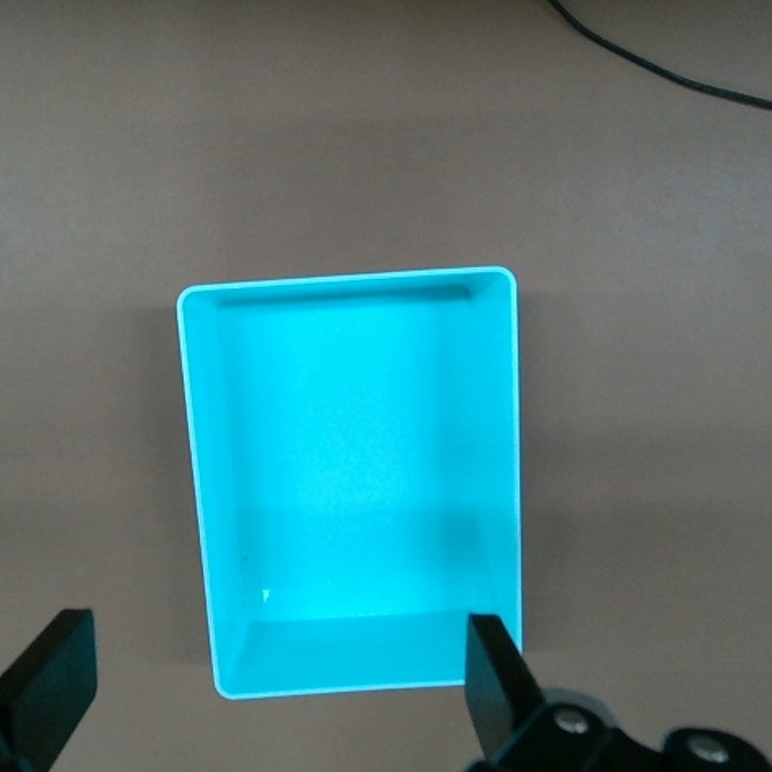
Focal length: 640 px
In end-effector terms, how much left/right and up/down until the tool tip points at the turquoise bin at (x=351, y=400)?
3.5 centimeters to the right and 1.0 centimeters up in the tool frame.
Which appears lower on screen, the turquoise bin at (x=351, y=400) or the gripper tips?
The gripper tips are lower in the picture.
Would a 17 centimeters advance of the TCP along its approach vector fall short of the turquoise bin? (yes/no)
yes
